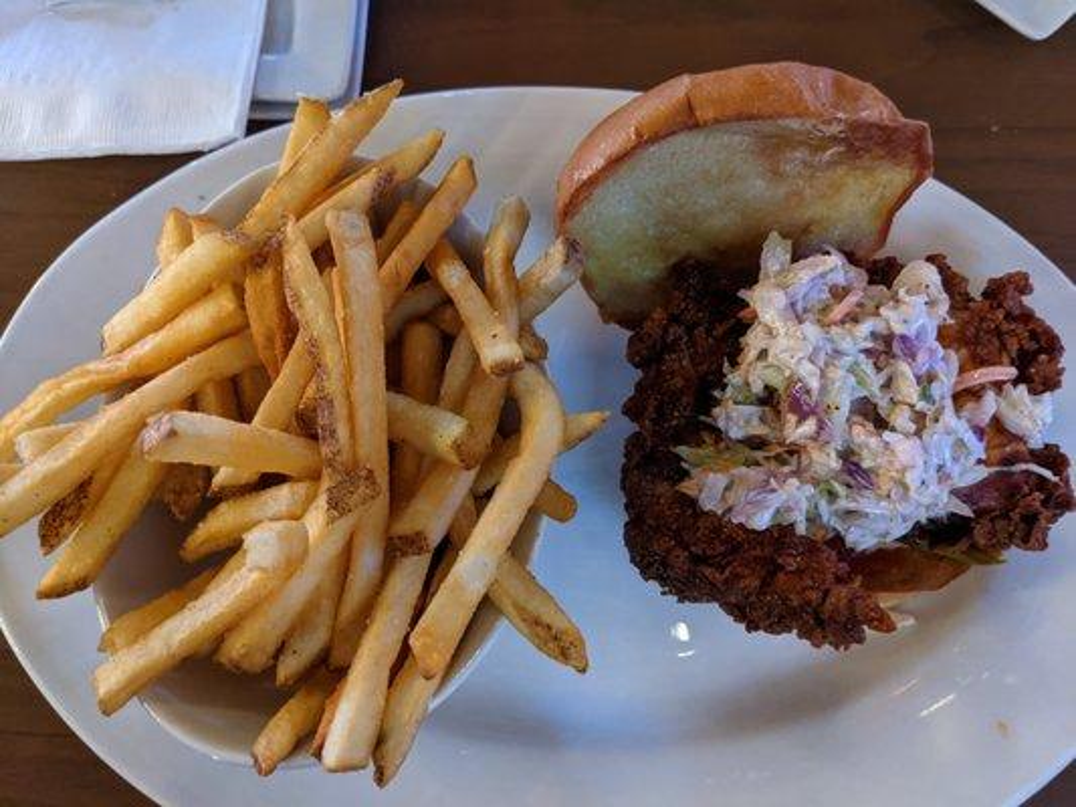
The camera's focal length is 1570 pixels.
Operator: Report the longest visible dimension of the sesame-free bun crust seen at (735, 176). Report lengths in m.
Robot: I'd say 0.109 m.
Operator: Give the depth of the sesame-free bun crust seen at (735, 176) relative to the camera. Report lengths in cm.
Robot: Maybe 45.3 cm.
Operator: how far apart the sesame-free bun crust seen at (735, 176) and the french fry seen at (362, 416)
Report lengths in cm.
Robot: It's about 14.0 cm.
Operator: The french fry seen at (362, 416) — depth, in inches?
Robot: That's 15.1 in.
